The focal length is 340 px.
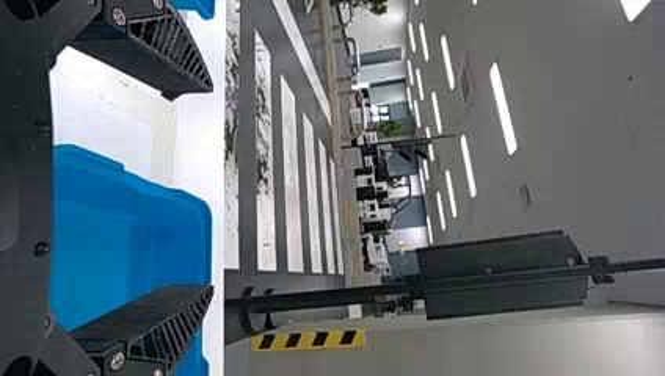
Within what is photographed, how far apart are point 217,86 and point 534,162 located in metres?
4.007

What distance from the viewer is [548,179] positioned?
3593 millimetres

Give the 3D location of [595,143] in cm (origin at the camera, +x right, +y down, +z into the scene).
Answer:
(208.5, -35.0, 273.6)

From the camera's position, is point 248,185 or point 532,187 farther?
point 532,187

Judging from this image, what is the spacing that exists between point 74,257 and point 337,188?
672.5 cm

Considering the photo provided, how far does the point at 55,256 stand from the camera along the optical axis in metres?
0.331

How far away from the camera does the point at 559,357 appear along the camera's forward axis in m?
1.999

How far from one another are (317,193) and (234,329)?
9.828ft

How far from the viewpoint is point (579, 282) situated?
1499mm

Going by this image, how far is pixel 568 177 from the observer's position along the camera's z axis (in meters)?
3.172

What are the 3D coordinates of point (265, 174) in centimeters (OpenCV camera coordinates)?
(-64.5, -10.6, 305.5)

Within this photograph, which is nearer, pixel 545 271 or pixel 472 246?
pixel 545 271

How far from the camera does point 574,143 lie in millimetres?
3015

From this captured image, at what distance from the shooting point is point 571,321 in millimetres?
2032

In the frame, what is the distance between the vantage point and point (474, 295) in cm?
156.7

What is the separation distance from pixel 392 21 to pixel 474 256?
6.710m

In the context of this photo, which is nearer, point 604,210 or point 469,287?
point 469,287

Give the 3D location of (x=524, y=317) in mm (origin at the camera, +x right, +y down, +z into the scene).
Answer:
(1235, 867, 2236)

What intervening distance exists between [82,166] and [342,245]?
6562 mm

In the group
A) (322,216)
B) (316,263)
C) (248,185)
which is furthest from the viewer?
(322,216)

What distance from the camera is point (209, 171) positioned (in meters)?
0.631

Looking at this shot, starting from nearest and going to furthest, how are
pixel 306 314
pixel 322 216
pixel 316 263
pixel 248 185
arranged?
pixel 248 185, pixel 306 314, pixel 316 263, pixel 322 216

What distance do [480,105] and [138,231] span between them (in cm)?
582.7
